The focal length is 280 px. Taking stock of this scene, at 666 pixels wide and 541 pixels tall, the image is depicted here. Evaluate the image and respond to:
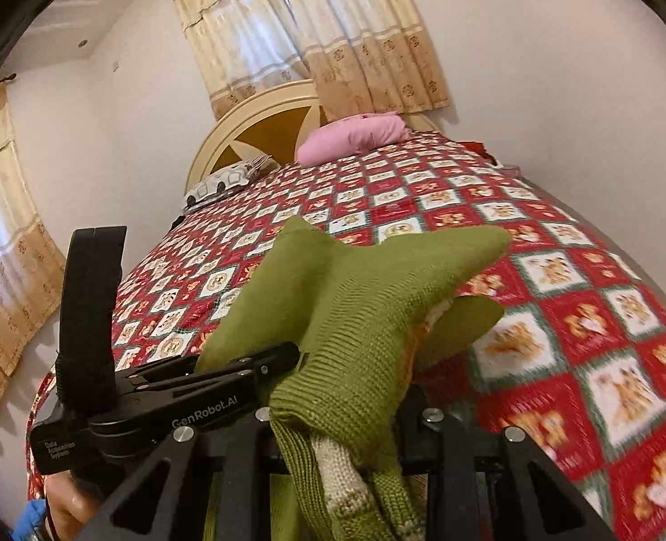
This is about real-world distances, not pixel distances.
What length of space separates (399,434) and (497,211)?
1.523 ft

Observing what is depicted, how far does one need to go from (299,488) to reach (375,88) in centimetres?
178.0

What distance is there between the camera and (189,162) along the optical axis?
70.21 inches

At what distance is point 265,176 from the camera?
1652mm

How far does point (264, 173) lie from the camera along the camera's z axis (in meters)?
1.667

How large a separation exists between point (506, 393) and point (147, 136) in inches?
98.85

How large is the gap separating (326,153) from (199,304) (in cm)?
96.4

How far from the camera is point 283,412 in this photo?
0.073 meters

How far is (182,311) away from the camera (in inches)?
19.79

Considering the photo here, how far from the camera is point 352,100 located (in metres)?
1.449

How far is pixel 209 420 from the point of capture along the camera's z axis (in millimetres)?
97

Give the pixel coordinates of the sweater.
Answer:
(357, 304)

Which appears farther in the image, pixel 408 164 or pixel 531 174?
pixel 531 174

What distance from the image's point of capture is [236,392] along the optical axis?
0.113m

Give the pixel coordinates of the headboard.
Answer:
[263,129]

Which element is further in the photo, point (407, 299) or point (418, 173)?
point (418, 173)

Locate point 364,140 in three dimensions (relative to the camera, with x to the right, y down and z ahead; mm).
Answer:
(136, -594, 1161)

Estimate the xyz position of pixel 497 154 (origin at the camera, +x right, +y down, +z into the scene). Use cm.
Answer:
(110.0, -81.9, 153.7)
